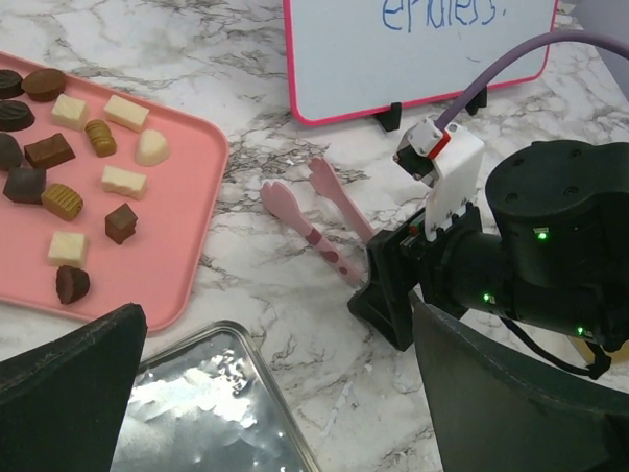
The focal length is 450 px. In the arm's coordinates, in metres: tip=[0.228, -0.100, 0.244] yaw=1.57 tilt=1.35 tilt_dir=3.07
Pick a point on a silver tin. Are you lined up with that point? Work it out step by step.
Silver tin: pixel (197, 428)
Going straight down, the gripper lands at: (195, 410)
Gap right in the picture ≈ 0.003 m
Gap up in the picture ≈ -0.012 m
Picture right, in the arm's axes = (cos(yaw), sin(yaw)) = (cos(1.57), sin(1.57)) = (0.001, 1.000)
Picture up, in the arm's axes = (-sin(yaw), cos(yaw)) = (-1.000, 0.001)
Move = gap right * picture right + gap up * picture up = 0.003 * (0.001, 1.000) + (-0.012) * (-1.000, 0.001) = (0.012, 0.003) m
New position = tip + move = (0.228, -0.100) + (0.012, 0.003) = (0.240, -0.097) m
Distance to move = sqrt(0.012^2 + 0.003^2) = 0.012 m
Lined up (within 0.02 m)? 0.012 < 0.02, so yes
